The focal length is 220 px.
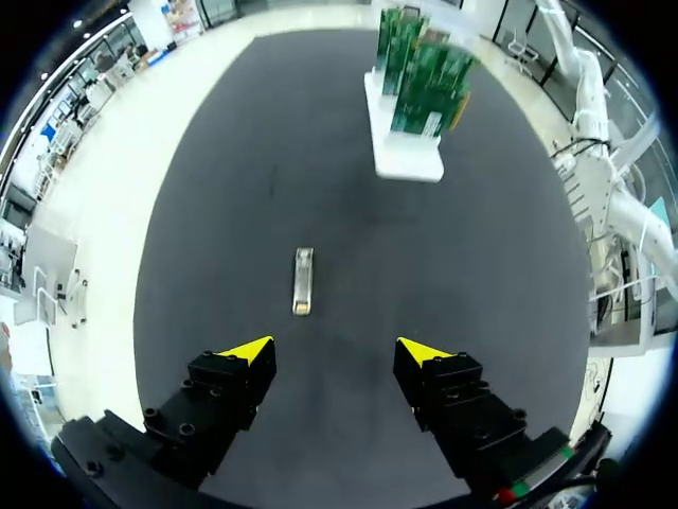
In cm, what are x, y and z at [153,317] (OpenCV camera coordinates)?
(-21.8, 6.9, 18.3)

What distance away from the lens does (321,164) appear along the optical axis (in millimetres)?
233

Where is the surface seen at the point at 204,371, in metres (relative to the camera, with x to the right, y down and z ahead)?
(-0.054, 0.045, 0.068)

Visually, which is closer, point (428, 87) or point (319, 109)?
point (428, 87)

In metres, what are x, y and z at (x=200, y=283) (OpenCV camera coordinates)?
(-0.144, 0.026, 0.196)

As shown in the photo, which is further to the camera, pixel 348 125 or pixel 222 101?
pixel 222 101

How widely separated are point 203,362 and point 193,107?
45.2 centimetres

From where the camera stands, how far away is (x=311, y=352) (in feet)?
0.591

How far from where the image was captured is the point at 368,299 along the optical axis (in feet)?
0.634

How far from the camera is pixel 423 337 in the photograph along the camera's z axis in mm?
184

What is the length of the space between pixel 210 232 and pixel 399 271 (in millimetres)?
200

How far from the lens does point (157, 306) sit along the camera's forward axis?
187mm

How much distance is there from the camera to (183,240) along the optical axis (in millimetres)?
209

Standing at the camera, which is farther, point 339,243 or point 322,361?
point 339,243

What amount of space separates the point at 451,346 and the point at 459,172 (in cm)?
20.1

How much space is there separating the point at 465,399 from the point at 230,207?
25.4 cm

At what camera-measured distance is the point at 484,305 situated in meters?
0.190

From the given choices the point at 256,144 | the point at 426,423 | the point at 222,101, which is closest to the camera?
the point at 426,423

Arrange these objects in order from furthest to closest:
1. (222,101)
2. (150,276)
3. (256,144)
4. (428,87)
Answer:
1. (222,101)
2. (256,144)
3. (150,276)
4. (428,87)

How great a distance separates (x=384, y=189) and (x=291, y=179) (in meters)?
0.099

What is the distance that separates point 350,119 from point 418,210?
0.156 metres

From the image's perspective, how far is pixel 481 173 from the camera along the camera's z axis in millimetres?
235

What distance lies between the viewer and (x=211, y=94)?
290mm
